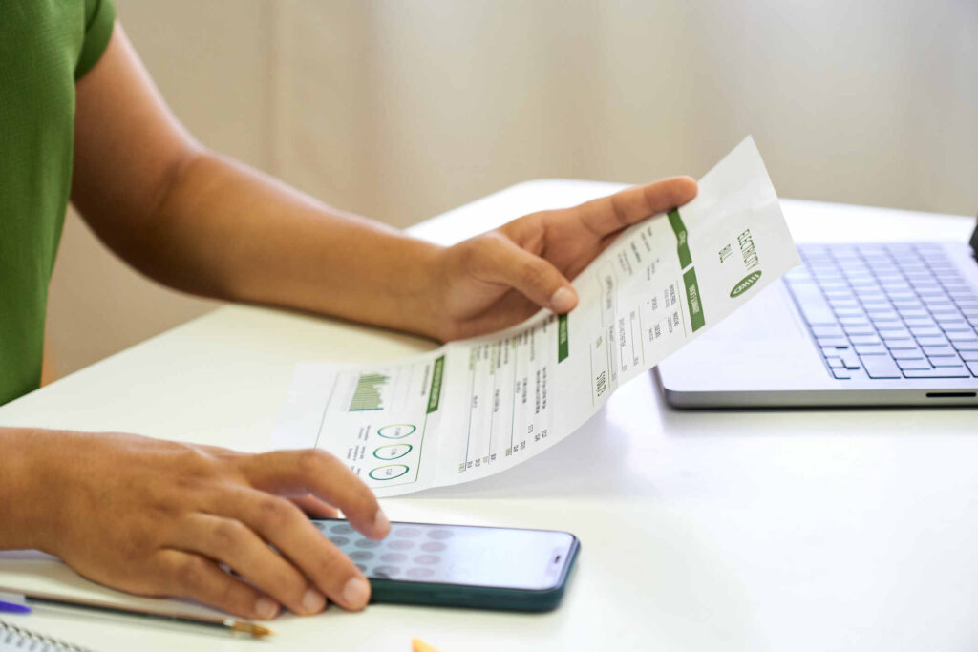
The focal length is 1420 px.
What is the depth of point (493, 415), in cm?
69.9
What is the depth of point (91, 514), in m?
0.60
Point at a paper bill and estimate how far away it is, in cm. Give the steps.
Location: (550, 349)
Endpoints: (276, 447), (784, 224)
Apparent size = √((784 − 276)² + (447 − 224)²) = 555 px
True size ≈ 27.4 cm
Distance from the camera = focal length × true size / apparent size = 1420 × 27.4 / 555 = 70.1 cm
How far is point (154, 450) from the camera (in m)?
0.62
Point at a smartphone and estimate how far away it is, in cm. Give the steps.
Location: (461, 565)
Endpoints: (313, 522), (569, 573)
Apparent size = √((569 − 313)² + (573 − 522)²) = 261 px
True size ≈ 10.8 cm
Distance from the camera = focal length × true size / apparent size = 1420 × 10.8 / 261 = 58.8 cm
